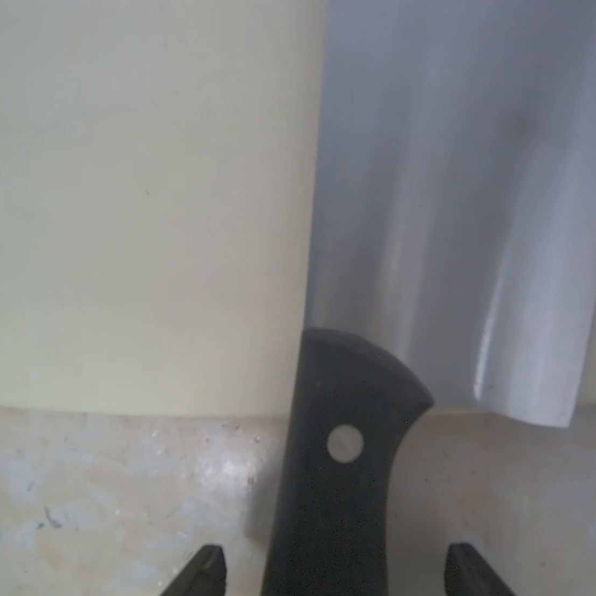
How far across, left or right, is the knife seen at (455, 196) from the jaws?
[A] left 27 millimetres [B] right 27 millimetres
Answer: B
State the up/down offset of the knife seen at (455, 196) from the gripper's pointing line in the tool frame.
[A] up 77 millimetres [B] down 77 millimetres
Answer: A
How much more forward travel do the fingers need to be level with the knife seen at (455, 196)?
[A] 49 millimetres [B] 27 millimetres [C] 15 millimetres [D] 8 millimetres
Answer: B
